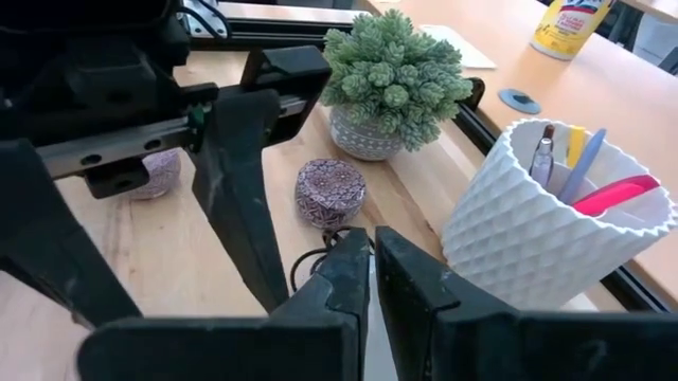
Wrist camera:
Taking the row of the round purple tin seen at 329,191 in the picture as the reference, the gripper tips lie below it.
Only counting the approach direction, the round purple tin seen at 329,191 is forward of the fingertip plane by 170 mm.
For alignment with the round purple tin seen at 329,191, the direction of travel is left.
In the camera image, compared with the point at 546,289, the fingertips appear higher.
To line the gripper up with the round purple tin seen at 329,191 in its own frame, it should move 20 mm to the left and 47 mm down.
